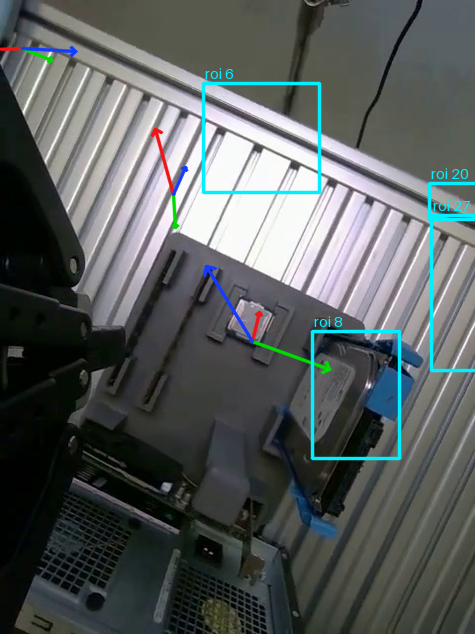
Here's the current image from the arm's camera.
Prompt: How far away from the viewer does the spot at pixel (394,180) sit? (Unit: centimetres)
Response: 37.0

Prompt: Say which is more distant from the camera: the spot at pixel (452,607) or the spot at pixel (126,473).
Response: spot at pixel (452,607)

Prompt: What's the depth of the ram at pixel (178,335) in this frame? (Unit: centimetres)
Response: 36.6

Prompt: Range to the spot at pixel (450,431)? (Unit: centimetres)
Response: 37.6

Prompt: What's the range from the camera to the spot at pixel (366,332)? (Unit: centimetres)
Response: 37.5

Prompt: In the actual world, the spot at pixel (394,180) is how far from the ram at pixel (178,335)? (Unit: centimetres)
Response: 25.2

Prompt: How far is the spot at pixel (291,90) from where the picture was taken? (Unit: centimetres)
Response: 113.7

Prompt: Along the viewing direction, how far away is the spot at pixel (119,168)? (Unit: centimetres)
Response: 37.6

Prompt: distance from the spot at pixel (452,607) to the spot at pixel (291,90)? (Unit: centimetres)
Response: 121.5

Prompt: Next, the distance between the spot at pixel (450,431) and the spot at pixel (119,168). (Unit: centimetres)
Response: 40.9

